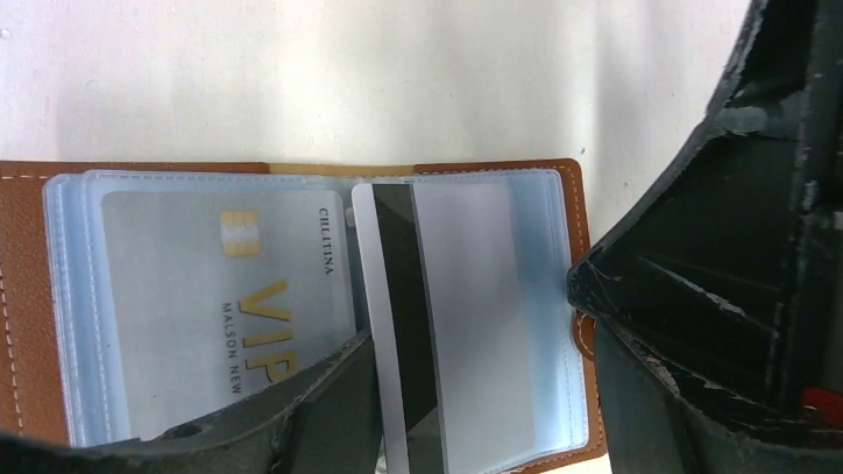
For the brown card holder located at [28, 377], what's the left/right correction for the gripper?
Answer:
left 10 cm
